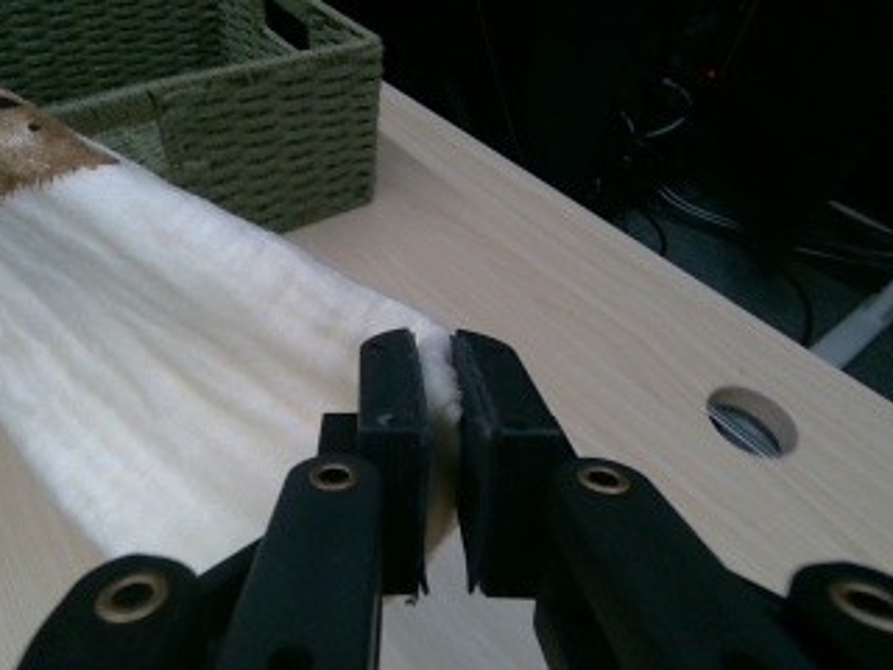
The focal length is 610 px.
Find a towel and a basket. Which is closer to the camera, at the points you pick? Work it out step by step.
Towel: pixel (152, 333), depth ≈ 11.3 cm
Basket: pixel (221, 87), depth ≈ 34.1 cm
Comparison: 11.3 < 34.1
Closer: towel
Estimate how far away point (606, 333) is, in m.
0.381
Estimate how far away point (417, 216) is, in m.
0.453
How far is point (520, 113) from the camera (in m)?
1.447
